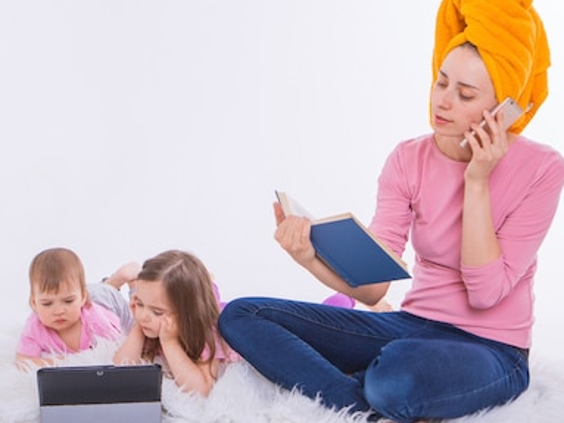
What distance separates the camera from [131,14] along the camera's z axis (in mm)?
4432

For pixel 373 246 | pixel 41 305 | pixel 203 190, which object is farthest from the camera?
pixel 203 190

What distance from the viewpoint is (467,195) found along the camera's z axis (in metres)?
2.18

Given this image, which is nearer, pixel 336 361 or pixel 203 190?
pixel 336 361

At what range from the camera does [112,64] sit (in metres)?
4.37

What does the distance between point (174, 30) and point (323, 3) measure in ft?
2.20

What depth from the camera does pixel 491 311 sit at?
7.59 ft

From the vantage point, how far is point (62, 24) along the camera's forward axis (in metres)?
4.40

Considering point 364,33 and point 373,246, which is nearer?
point 373,246

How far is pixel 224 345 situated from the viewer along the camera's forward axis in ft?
8.46

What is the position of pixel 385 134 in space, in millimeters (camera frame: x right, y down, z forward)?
(455, -338, 4443)

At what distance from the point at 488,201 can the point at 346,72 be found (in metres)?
2.39

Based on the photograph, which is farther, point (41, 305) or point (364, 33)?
point (364, 33)

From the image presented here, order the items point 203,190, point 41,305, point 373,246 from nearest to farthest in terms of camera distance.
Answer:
1. point 373,246
2. point 41,305
3. point 203,190

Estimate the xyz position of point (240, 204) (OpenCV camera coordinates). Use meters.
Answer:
(-0.17, -0.03, 4.21)

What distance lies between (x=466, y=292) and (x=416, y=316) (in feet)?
0.49

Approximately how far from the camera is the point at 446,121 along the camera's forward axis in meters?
2.27

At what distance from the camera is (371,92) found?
14.7ft

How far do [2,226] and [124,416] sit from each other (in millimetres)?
1944

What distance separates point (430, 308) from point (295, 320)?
32 centimetres

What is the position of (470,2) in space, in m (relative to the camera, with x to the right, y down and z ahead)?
(0.42, -0.46, 2.23)

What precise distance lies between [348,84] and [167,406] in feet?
7.88

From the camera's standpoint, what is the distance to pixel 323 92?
4.43 metres
